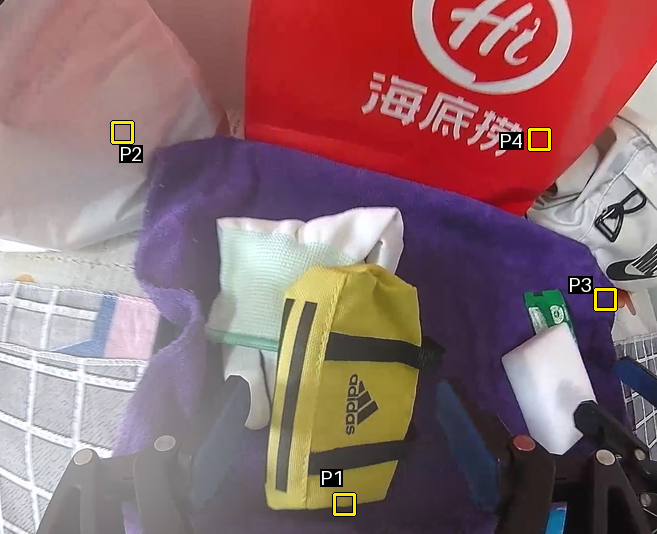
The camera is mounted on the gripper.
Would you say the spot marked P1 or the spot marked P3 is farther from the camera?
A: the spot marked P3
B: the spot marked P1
A
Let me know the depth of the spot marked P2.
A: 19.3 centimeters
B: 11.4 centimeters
B
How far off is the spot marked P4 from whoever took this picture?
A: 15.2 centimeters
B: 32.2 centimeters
A
